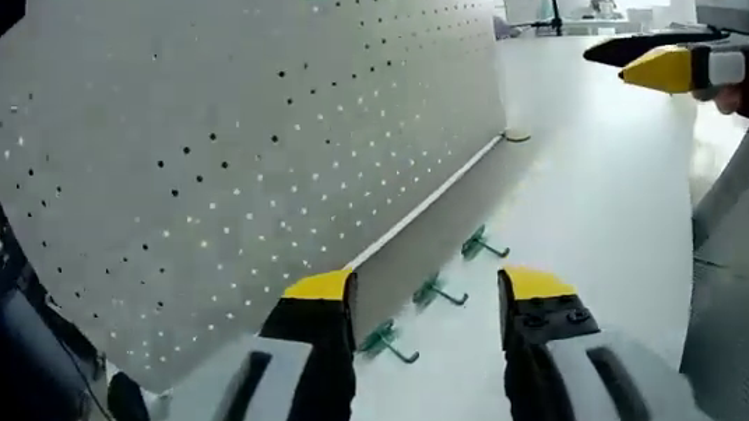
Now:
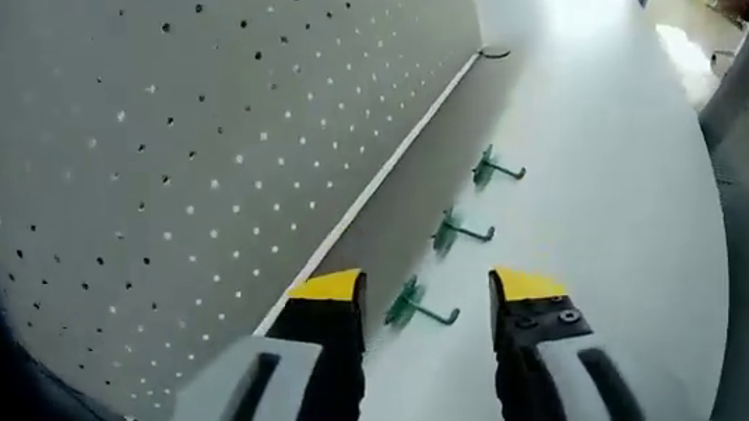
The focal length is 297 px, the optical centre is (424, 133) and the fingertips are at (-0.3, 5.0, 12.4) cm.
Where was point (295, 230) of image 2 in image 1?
[287, 278]
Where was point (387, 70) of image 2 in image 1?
[407, 148]
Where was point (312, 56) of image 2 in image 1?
[339, 131]
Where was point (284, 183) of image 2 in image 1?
[283, 241]
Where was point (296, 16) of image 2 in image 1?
[331, 97]
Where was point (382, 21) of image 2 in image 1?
[408, 102]
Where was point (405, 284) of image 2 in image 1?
[382, 324]
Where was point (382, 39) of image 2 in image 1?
[405, 120]
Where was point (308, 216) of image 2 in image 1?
[299, 270]
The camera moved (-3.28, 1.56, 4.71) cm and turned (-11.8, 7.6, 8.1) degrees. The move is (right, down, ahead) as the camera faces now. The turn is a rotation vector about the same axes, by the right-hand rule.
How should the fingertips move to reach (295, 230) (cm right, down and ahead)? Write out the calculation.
Match in image 1: (287, 278)
Lens distortion: too large to triangulate
Depth ≈ 22.2 cm
Right of the camera ≈ -10.8 cm
Down from the camera ≈ 8.1 cm
Offset = (right, down, depth) − fingertips = (-10.8, 8.1, 22.2) − (-0.3, 5.0, 12.4) = (-10.5, 3.1, 9.8) cm
Between the fingers? no
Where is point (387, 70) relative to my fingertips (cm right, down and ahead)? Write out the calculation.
Match in image 1: (407, 148)
Lens distortion: small
Corrected for the turn = (407, 148) rotated by (11.8, -7.6, -8.1) degrees = (365, 91)
Shift in x = 365 − 387 = -22 px
Pixels from centre = 365 − 424 = -59 px
Depth = (focal length × move right − pixels from centre × move ahead) ÷ shift = (297 × (-3.28) − (-59) × 4.71) ÷ (-22) = (-974.16 − (-277.89)) ÷ (-22) = -696.27 ÷ (-22) = 31.6 cm
Right of the camera = (x − centre x) × depth ÷ focal length = (387 − 424) × 31.6 ÷ 297 = -3.9 cm
Down from the camera = (y − centre y) × depth ÷ focal length = (70 − 133) × 31.6 ÷ 297 = -6.7 cm
Offset = (right, down, depth) − fingertips = (-3.9, -6.7, 31.6) − (-0.3, 5.0, 12.4) = (-3.6, -11.7, 19.2) cm
Between the fingers? no
